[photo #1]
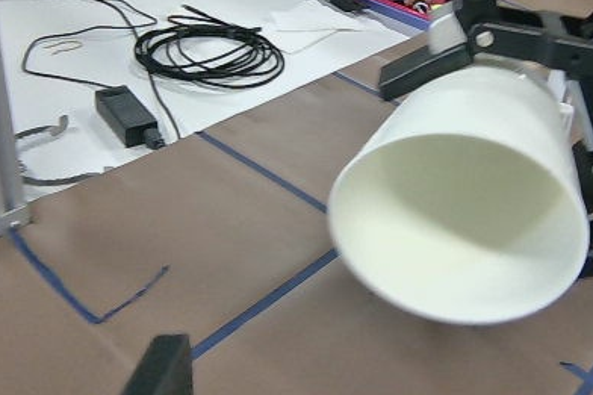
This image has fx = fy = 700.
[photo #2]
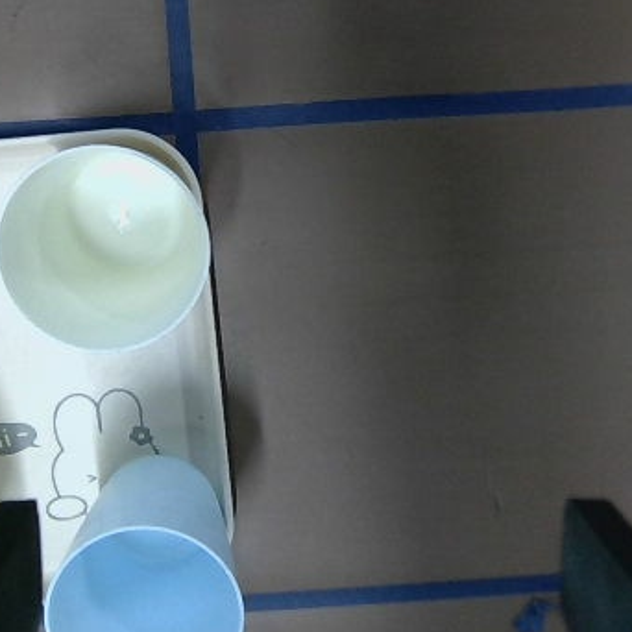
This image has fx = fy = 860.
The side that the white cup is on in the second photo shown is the left.
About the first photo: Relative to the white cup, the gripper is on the left.
